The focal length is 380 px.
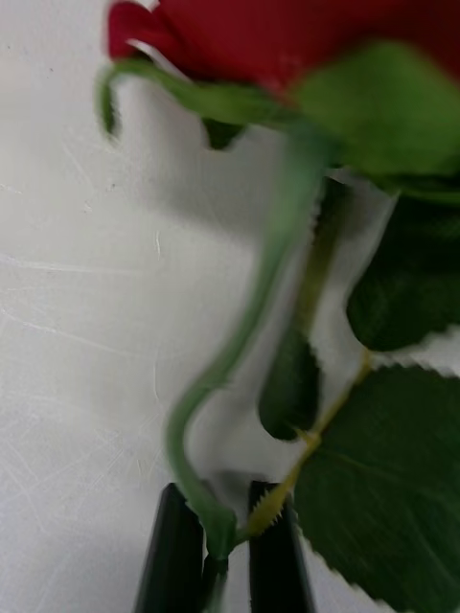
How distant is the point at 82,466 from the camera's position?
4.15 inches

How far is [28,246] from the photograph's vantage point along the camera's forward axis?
0.095m

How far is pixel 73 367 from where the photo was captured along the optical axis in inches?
3.94

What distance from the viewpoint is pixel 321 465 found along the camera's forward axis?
92mm

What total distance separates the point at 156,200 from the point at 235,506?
84 millimetres

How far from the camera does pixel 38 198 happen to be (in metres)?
0.092

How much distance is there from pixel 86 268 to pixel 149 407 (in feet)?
0.132

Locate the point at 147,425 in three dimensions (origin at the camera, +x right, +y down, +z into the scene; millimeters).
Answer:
(-22, 33, 103)

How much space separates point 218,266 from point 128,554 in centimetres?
8.9

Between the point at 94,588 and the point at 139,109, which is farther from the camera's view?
the point at 94,588

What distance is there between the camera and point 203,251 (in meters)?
0.094

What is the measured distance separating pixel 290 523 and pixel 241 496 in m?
0.017

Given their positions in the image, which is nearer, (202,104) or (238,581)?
(202,104)

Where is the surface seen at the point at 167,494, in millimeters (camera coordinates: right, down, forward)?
(-16, 49, 97)

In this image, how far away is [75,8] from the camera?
0.084 m

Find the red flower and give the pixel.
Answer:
(287,39)

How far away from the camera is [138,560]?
4.36 inches
